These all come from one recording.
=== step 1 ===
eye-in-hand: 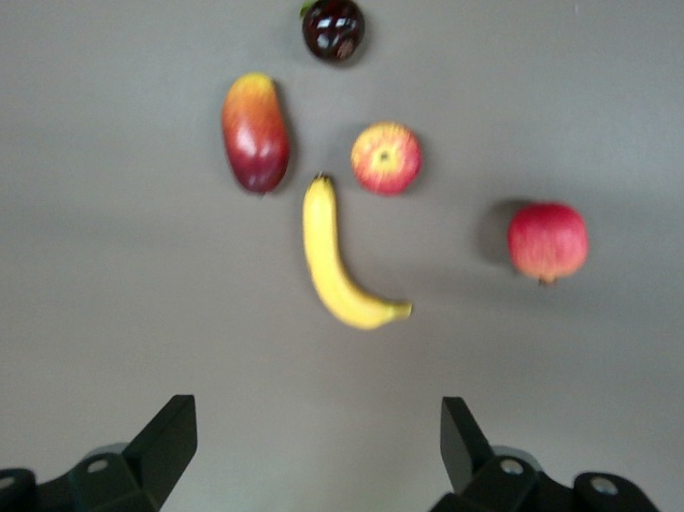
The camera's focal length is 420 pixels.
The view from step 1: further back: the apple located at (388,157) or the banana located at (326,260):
the banana
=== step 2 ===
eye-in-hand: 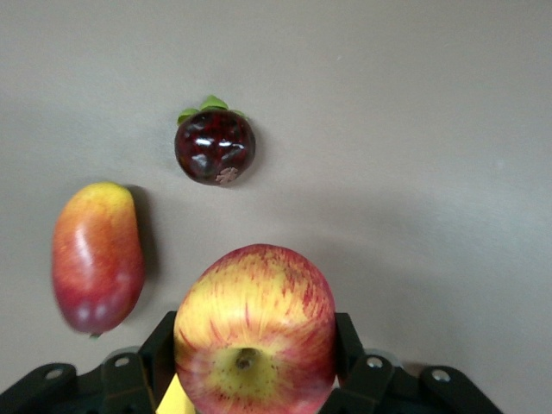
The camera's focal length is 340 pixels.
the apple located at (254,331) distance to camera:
0.119 metres
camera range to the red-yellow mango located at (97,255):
0.242 metres
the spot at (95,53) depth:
0.277 metres
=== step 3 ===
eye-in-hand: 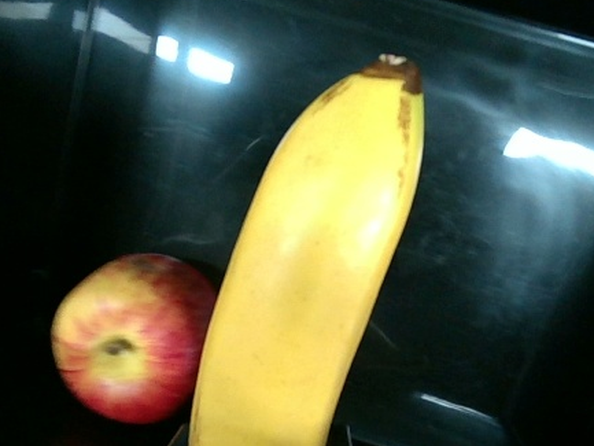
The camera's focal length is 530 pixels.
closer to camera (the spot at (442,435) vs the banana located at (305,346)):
the banana located at (305,346)
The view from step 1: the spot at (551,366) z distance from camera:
0.503 metres
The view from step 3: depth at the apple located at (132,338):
0.214 metres
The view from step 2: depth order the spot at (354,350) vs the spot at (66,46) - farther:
the spot at (66,46)
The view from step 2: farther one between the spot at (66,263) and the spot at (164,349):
the spot at (66,263)
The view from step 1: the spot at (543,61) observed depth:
0.417 metres
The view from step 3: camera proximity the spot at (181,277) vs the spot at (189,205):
the spot at (181,277)
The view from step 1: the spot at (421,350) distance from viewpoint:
0.516 metres
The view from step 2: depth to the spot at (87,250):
0.240 metres
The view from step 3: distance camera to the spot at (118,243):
0.280 metres
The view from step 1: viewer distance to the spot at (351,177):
0.470 metres
